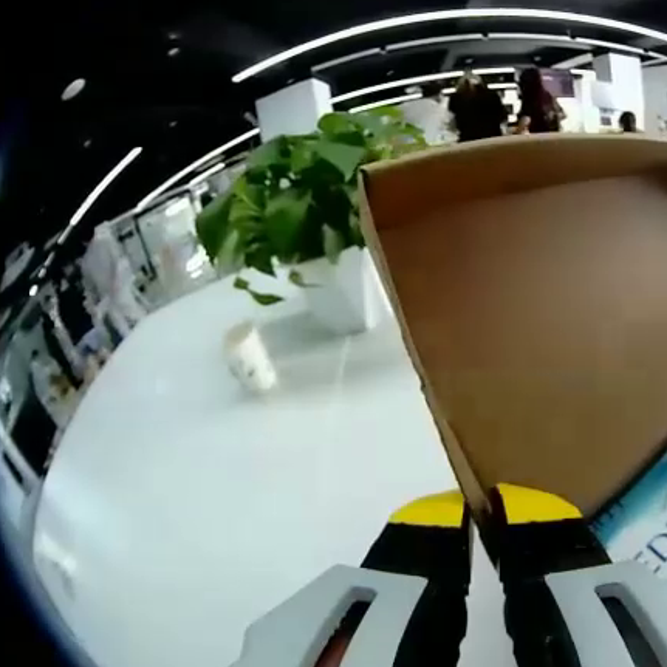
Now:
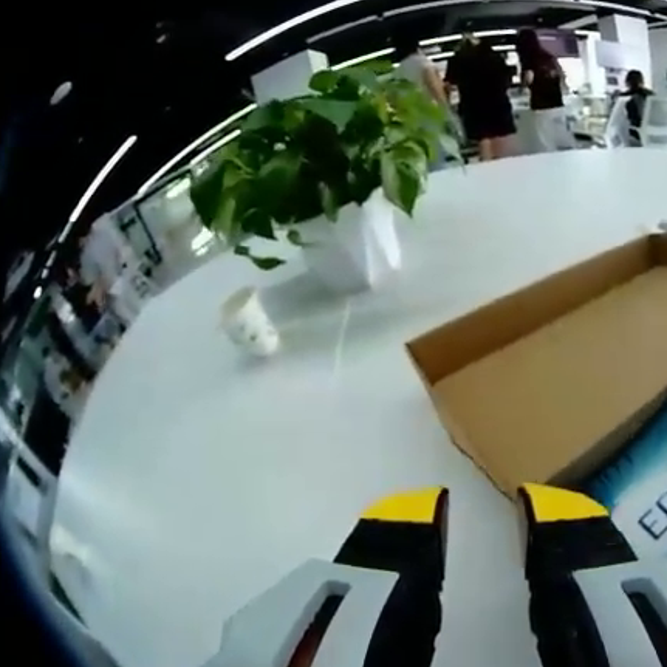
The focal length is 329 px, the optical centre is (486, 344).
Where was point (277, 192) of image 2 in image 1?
[282, 231]
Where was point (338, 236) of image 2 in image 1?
[338, 278]
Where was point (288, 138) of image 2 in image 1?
[294, 177]
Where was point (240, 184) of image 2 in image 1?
[245, 219]
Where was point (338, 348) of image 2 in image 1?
[335, 388]
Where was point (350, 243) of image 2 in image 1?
[350, 286]
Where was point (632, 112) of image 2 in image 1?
hidden
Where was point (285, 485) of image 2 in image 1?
[282, 521]
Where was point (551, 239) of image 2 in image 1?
hidden
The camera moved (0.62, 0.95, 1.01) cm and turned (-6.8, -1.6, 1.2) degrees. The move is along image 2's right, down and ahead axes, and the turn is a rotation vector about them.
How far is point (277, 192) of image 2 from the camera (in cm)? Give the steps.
In image 1: (282, 231)
Lens distortion: too large to triangulate
Depth by eye ≈ 26.7 cm
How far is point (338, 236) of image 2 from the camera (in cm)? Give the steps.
In image 1: (338, 278)
Lens distortion: too large to triangulate
Depth by eye ≈ 36.3 cm
